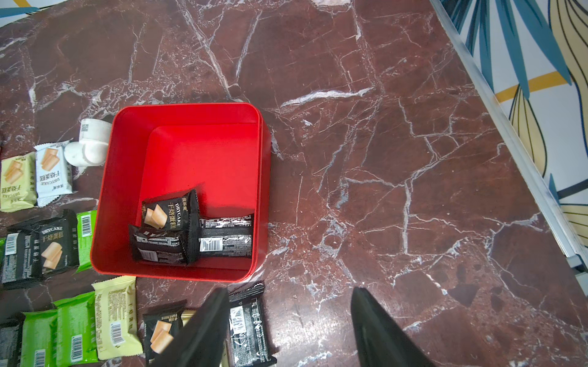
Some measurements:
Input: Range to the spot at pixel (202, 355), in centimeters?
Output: About 6.9 centimeters.
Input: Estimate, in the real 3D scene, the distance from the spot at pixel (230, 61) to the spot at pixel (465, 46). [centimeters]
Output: About 38.4 centimeters apart.
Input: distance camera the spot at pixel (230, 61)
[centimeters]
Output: I'd estimate 32.0 centimeters.
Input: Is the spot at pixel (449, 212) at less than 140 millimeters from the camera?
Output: No.
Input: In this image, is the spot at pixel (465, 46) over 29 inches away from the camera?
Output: No.
